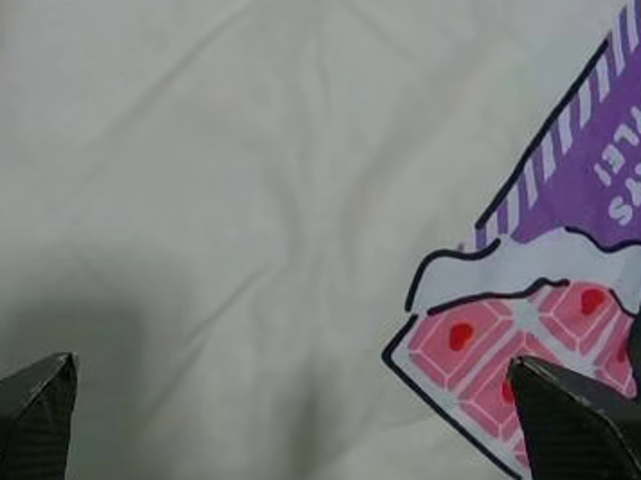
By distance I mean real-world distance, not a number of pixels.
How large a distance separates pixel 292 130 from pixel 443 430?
115 mm

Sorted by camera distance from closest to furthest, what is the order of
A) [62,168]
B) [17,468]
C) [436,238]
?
[17,468], [62,168], [436,238]

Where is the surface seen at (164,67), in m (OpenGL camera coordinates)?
(-0.049, 0.054, -0.224)

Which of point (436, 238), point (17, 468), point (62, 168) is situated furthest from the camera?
point (436, 238)

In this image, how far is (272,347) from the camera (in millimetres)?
229

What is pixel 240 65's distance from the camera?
0.761ft

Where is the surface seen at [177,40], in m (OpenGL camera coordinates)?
(-0.045, 0.063, -0.228)

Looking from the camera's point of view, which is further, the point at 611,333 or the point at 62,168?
the point at 611,333

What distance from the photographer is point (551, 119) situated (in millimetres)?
258

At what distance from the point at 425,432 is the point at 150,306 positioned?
106mm

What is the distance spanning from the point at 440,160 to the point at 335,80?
0.043 metres

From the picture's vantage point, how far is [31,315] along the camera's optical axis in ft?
0.689

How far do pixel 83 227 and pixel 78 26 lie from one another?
0.064 m

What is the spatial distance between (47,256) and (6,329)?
2.7cm

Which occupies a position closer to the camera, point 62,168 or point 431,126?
point 62,168

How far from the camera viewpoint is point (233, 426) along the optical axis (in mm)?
231

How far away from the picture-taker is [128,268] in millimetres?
211

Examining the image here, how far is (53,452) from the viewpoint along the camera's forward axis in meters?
0.095

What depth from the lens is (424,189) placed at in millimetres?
240

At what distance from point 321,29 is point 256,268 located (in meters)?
0.084

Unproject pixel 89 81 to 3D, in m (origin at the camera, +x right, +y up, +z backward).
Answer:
(-0.071, 0.048, -0.216)

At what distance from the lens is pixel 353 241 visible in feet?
0.764

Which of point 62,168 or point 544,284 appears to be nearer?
point 62,168
